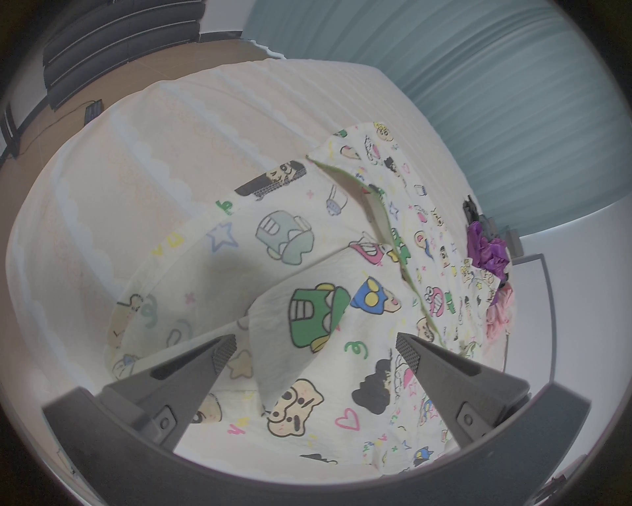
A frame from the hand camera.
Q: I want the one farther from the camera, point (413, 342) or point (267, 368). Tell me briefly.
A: Of point (413, 342) and point (267, 368), the more remote from the camera is point (267, 368).
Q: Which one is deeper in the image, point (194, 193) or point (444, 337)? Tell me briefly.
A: Comparing how far point (444, 337) and point (194, 193) are from the camera, the farther is point (444, 337).
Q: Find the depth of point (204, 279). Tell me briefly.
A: The distance between the lens and point (204, 279) is 9.4 centimetres.
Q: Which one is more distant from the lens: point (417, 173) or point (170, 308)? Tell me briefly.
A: Between point (417, 173) and point (170, 308), the one lying at greater depth is point (417, 173).
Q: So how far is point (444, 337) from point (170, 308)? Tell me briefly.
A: Between point (444, 337) and point (170, 308), the distance is 32.6 centimetres.
